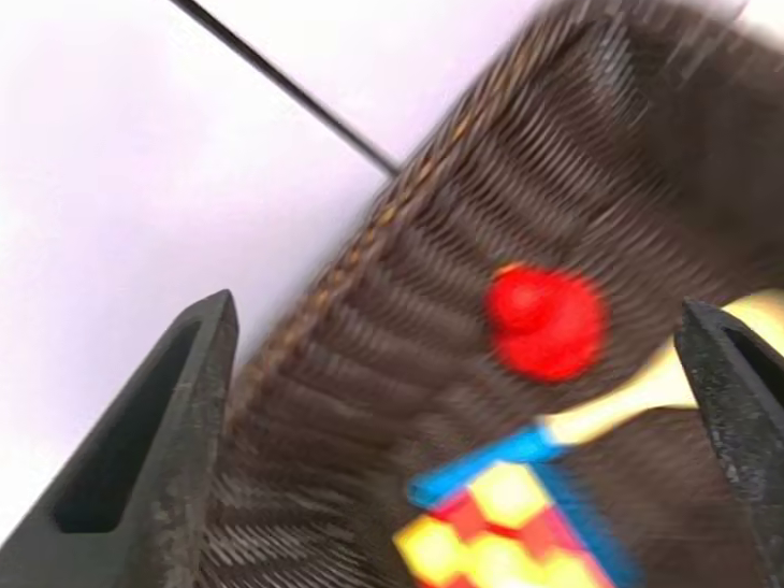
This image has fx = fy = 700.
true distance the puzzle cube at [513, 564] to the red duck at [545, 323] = 10.3 centimeters
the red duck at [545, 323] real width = 5.4 centimeters
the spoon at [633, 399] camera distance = 30.1 centimeters
